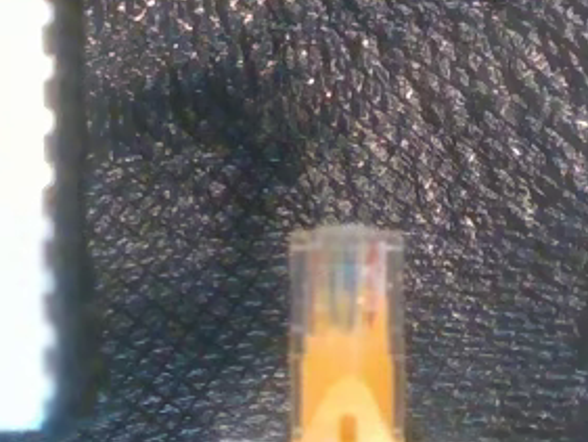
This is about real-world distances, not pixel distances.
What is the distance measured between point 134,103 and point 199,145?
0.100 ft

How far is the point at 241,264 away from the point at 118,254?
4.8 centimetres

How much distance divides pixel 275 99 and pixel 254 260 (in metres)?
0.067

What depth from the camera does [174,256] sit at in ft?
1.645

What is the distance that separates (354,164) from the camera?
51.5cm

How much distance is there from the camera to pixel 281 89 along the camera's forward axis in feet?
1.701

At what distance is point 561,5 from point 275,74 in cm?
12.7

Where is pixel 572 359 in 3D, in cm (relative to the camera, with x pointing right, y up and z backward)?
(11.1, -5.5, -50.6)

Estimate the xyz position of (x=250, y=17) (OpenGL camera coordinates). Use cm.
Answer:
(-1.8, 8.3, -52.3)

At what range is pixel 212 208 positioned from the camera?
507 mm

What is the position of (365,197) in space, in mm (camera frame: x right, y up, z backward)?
(29, 9, -512)

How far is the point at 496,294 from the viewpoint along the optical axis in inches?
20.05

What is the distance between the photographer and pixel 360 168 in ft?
1.690

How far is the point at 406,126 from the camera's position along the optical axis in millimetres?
520

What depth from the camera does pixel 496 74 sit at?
0.527 meters

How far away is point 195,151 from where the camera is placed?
0.510m

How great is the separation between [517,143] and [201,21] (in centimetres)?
13.9
